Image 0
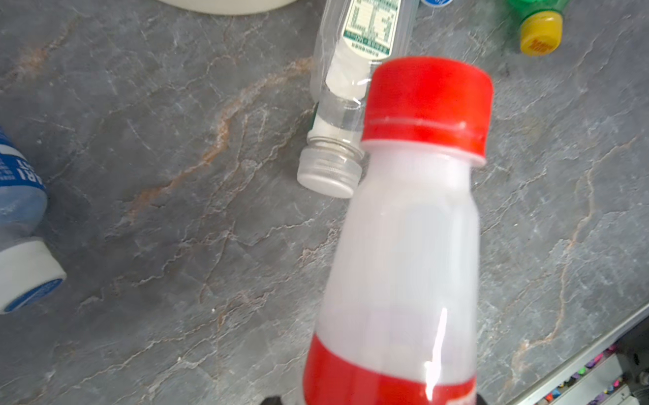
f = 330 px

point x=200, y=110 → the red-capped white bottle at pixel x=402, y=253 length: 8.4 inches.
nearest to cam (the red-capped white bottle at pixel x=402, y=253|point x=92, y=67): The red-capped white bottle at pixel x=402, y=253.
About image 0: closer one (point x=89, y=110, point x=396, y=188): Point x=396, y=188.
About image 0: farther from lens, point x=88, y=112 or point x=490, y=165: Point x=490, y=165.
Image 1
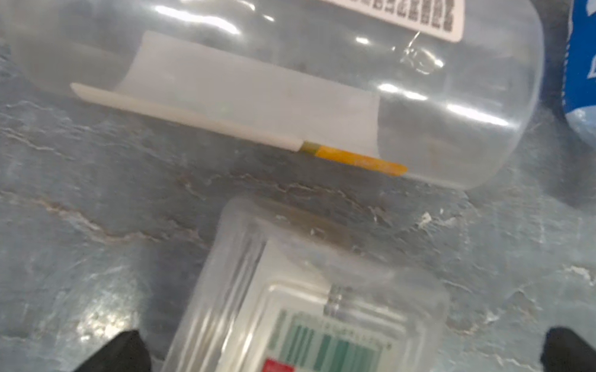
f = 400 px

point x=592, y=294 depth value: 6.3 inches.
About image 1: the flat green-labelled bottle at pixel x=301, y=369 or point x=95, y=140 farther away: Point x=95, y=140.
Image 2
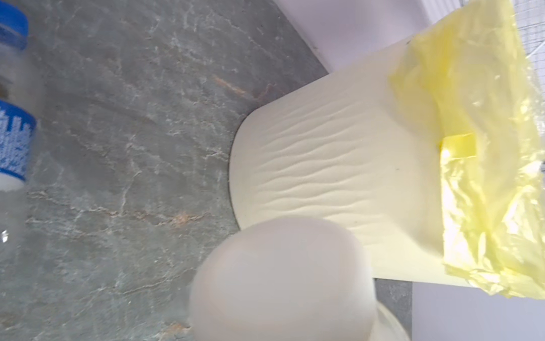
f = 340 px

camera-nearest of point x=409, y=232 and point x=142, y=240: Point x=409, y=232.
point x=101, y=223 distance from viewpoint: 12.0 inches.
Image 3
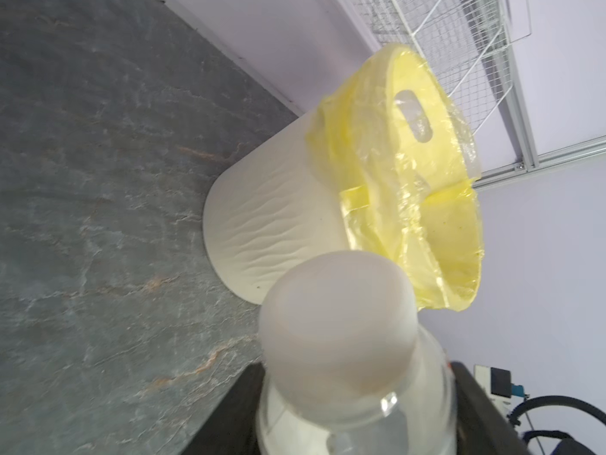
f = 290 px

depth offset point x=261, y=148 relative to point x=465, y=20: -2.4 inches.
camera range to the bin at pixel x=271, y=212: 12.3 inches.
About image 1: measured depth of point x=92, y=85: 3.7 inches.
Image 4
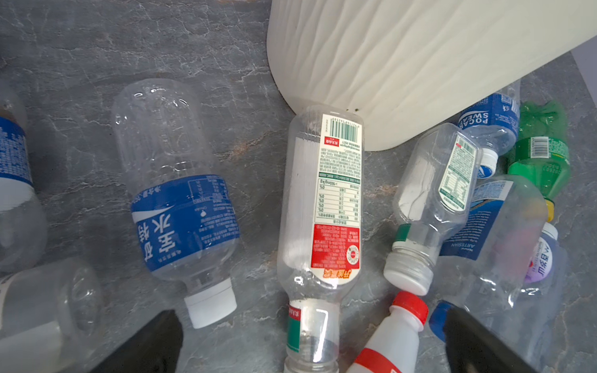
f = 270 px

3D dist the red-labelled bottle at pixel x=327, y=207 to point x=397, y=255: 3.6 inches.
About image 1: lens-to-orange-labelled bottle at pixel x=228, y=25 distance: 3.3 inches.
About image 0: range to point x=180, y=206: 9.2 inches.
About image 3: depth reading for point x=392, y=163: 7.9 inches.
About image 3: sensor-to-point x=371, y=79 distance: 9.0 inches.
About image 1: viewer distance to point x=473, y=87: 3.5 inches.
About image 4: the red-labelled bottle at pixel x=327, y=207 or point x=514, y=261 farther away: Point x=514, y=261.
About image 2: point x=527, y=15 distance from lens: 20.3 inches.
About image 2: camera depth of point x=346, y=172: 11.9 inches.
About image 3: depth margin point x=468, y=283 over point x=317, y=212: 2.0 inches.
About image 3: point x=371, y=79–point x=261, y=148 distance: 7.0 inches.
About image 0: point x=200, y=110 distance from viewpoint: 9.6 inches.
